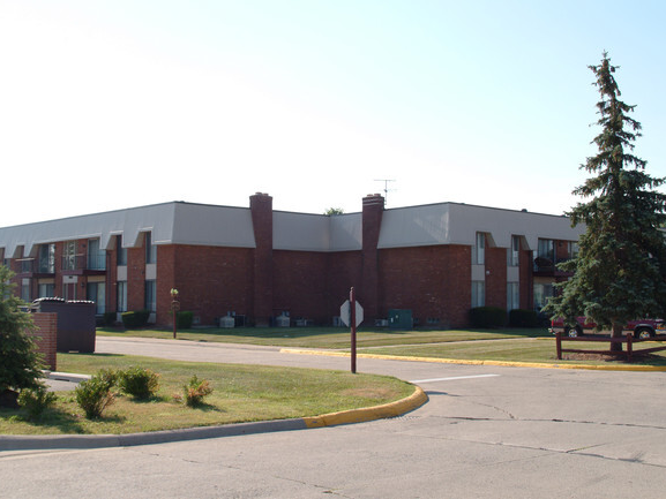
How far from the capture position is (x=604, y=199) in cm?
2359

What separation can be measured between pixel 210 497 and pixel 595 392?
34.8 feet

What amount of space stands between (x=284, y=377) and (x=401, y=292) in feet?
95.0

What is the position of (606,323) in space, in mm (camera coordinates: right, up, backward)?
(8383, -2265, -23603)

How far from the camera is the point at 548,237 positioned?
4861 centimetres

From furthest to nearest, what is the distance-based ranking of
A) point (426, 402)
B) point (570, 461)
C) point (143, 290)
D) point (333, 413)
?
point (143, 290)
point (426, 402)
point (333, 413)
point (570, 461)

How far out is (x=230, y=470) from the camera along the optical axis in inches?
319

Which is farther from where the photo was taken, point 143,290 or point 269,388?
point 143,290

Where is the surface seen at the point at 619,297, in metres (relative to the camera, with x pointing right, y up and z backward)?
(8.47, -1.44, -22.79)

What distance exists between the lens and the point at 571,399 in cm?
1436

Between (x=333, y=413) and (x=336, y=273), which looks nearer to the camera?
(x=333, y=413)

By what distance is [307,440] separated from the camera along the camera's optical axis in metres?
10.1

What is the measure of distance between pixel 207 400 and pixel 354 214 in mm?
35848

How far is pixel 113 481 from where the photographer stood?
7517mm

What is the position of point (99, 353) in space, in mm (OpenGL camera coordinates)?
(-7731, -3445, -25330)

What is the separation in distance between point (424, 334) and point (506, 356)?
494 inches

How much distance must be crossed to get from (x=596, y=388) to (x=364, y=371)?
19.7 ft

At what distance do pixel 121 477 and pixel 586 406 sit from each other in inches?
342

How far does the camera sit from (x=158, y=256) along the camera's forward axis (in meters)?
45.5

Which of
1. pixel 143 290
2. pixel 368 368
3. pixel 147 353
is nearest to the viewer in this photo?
pixel 368 368

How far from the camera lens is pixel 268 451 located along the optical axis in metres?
9.29

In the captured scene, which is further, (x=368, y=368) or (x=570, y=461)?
(x=368, y=368)

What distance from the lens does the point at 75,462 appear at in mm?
8435
